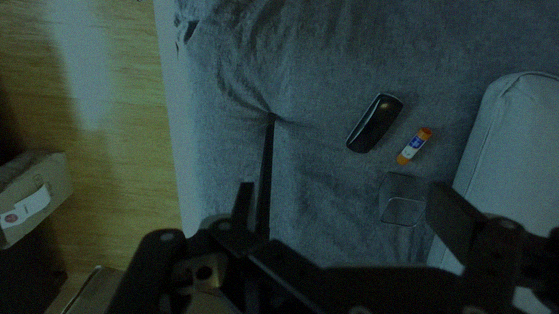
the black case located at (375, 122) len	16 cm
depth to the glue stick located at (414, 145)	74 cm
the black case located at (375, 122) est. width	7 cm
